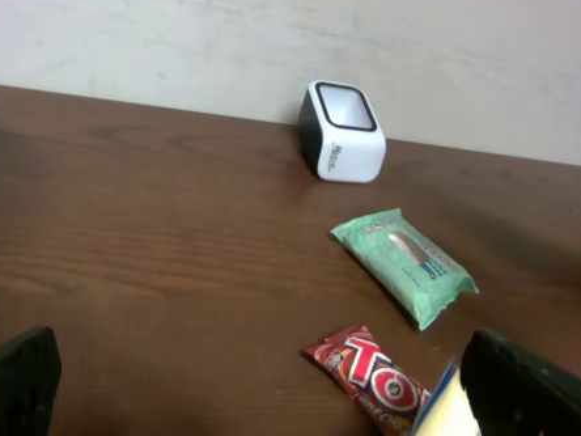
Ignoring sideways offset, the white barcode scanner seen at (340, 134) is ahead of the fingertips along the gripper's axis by 0.410 m.
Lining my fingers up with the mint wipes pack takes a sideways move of 0.134 m right.
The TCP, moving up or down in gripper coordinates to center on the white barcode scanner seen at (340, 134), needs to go 0.076 m down.
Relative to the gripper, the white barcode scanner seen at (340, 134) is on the right.
